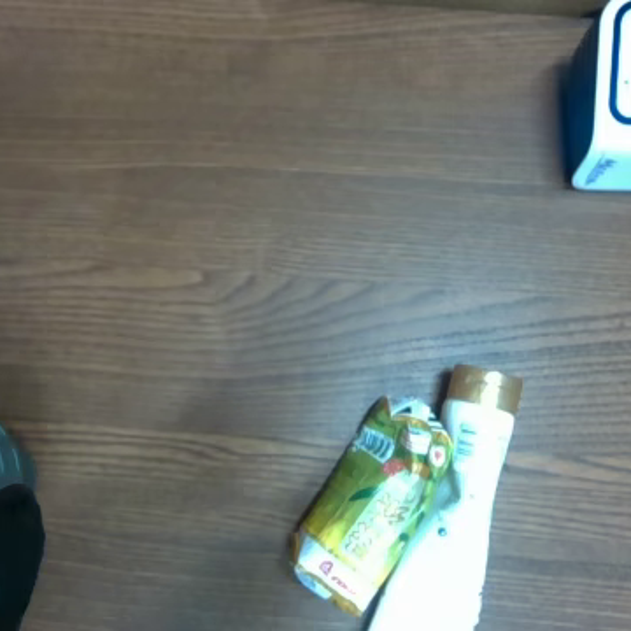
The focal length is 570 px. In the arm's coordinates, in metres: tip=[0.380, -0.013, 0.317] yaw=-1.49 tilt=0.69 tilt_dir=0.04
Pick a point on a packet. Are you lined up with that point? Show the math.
Packet: at (368, 509)
Spot straight below the gripper: (314, 468)
Gap right in the picture ≈ 0.035 m
Gap up in the picture ≈ -0.023 m
Picture right, in the arm's axes = (cos(yaw), sin(yaw)) = (cos(-1.49), sin(-1.49)) = (0.081, -0.997)
Picture up, in the arm's axes = (-sin(yaw), cos(yaw)) = (0.997, 0.081)
Move = gap right × picture right + gap up × picture up = 0.035 × (0.081, -0.997) + (-0.023) × (0.997, 0.081) = (-0.020, -0.037) m
New position = tip + move = (0.380, -0.013) + (-0.020, -0.037) = (0.360, -0.050) m
Distance to move = √((-0.020)² + (-0.037)²) = 0.042 m
Lined up (within 0.02 m)? 0.042 ≥ 0.02, so no
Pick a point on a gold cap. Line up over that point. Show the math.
Gold cap: at (481, 386)
Spot straight below the gripper: (314, 468)
Gap right in the picture ≈ 0.110 m
Gap up in the picture ≈ 0.055 m
Picture right, in the arm's axes = (cos(yaw), sin(yaw)) = (cos(-1.49), sin(-1.49)) = (0.081, -0.997)
Picture up, in the arm's axes = (-sin(yaw), cos(yaw)) = (0.997, 0.081)
Move = gap right × picture right + gap up × picture up = 0.110 × (0.081, -0.997) + 0.055 × (0.997, 0.081) = (0.064, -0.105) m
New position = tip + move = (0.380, -0.013) + (0.064, -0.105) = (0.444, -0.118) m
Distance to move = √(0.064² + (-0.105)²) = 0.123 m
Lined up already (within 0.02 m)? 0.123 ≥ 0.02, so no
